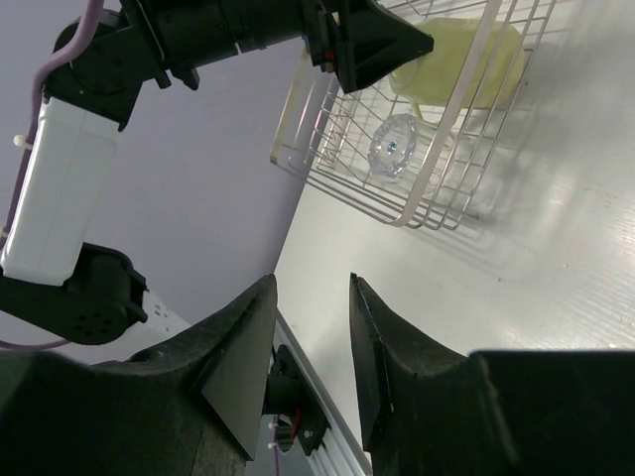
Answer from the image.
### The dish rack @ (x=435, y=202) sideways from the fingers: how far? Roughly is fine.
Should be 0.13 m to the right.

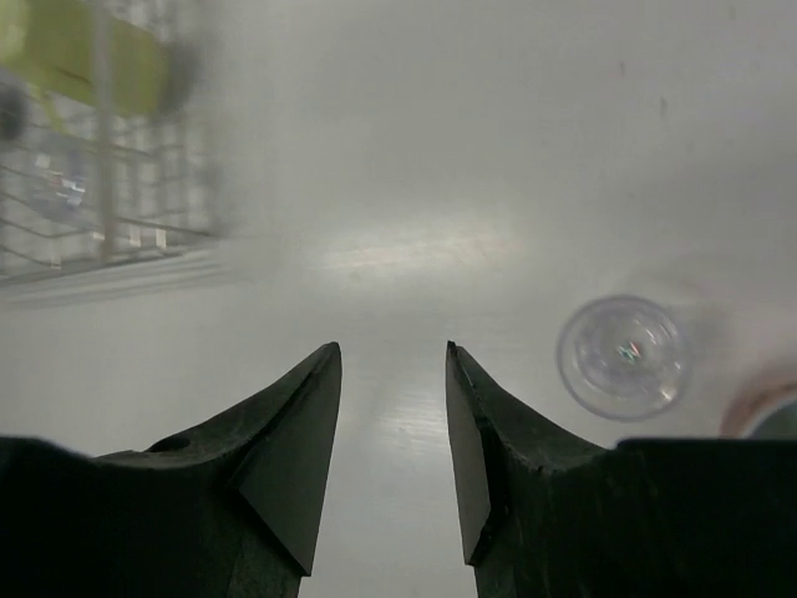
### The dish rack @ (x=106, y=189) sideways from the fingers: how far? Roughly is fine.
Should be 0.22 m to the left.

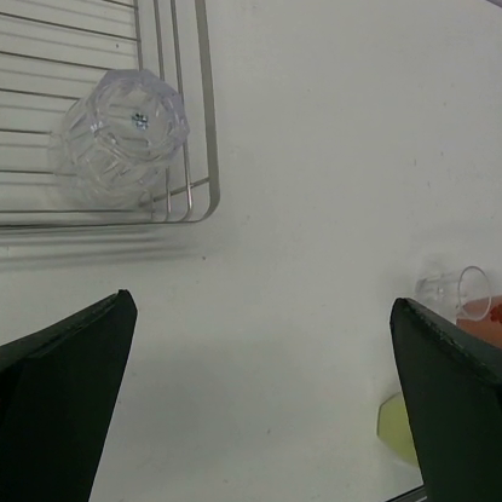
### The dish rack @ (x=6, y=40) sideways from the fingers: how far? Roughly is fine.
Should be 0.21 m to the left.

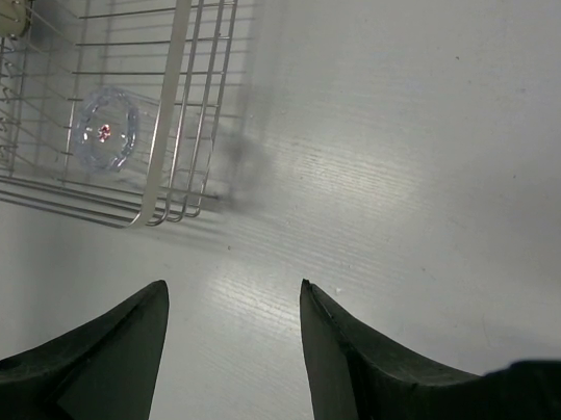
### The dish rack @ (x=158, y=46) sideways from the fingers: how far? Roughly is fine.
Should be 0.09 m to the left.

